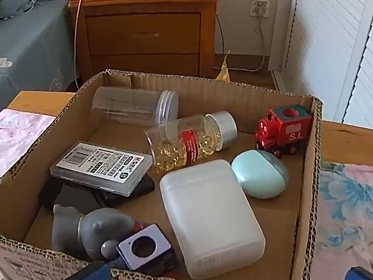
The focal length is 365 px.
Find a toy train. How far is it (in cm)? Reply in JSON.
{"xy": [284, 130], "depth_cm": 36.3}
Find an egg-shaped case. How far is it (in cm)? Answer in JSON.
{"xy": [259, 173], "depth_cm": 33.7}
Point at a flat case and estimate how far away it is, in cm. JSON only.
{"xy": [101, 161], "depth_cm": 33.2}
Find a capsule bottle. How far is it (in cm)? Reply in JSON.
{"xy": [190, 140], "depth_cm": 34.6}
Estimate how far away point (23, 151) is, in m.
0.398
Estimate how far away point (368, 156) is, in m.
0.431
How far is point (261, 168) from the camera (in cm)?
34.1
